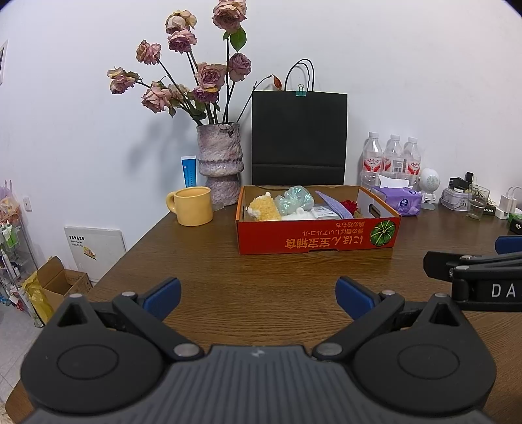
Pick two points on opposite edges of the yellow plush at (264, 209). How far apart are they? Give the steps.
Actual size ≈ 5.2 cm
Edges: (250, 216), (275, 205)
Size in the image = √((275 − 250)² + (216 − 205)²) = 27 px
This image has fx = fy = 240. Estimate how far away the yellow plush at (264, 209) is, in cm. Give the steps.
Depth = focal length × actual size ÷ size in the image = 240 × 5.2 ÷ 27 = 46.2 cm
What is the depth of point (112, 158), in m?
0.809
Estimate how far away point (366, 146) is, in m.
0.673
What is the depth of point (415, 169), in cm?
65.1
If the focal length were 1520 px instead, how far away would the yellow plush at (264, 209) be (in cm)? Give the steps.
Depth = focal length × actual size ÷ size in the image = 1520 × 5.2 ÷ 27 = 292.7 cm
